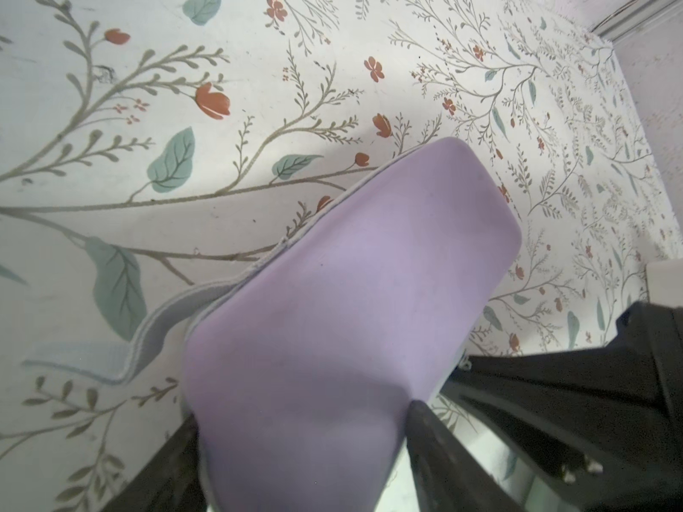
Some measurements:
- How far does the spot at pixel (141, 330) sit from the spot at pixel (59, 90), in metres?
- 0.086 m
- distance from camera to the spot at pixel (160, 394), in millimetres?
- 92 mm
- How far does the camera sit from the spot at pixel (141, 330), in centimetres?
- 9.3 cm
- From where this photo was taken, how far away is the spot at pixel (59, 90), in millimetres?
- 94 mm
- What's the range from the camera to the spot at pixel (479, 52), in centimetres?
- 28.0 cm
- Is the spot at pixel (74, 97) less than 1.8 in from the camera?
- no
